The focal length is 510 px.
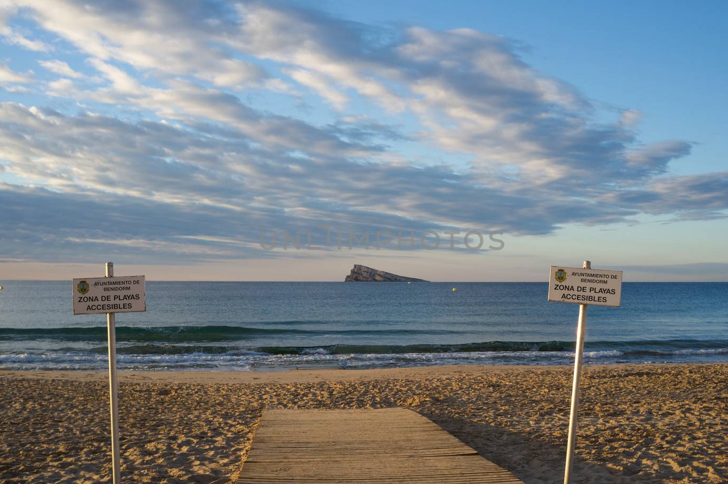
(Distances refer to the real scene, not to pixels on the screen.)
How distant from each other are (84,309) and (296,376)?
12257mm

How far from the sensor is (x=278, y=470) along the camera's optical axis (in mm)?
5052

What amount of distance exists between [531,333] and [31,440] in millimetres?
29534

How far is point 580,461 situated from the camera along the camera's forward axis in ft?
20.9

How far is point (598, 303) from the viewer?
4506 mm

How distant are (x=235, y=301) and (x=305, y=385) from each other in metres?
56.9

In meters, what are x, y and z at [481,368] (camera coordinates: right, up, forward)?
(4.08, -4.39, 17.66)

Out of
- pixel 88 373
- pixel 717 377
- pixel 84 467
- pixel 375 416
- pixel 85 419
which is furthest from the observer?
pixel 88 373

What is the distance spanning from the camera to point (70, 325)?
113 ft

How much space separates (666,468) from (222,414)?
281 inches

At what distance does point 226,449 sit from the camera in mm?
7107

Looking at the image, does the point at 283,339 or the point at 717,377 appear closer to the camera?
the point at 717,377

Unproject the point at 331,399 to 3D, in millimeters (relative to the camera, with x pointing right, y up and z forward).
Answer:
(-678, -3343, 10886)

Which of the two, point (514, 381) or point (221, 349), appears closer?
point (514, 381)

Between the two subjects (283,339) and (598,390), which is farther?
(283,339)

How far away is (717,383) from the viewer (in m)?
12.6

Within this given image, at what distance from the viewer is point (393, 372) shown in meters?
16.9

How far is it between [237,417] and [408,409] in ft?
10.2

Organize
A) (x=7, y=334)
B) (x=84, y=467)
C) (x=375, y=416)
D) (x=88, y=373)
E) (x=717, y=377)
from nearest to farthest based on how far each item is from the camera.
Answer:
1. (x=84, y=467)
2. (x=375, y=416)
3. (x=717, y=377)
4. (x=88, y=373)
5. (x=7, y=334)

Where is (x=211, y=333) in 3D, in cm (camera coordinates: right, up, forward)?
(-935, -564, 3182)

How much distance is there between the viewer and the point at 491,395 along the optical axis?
11221 mm

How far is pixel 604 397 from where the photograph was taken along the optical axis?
10740 mm

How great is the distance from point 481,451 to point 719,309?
6011 cm
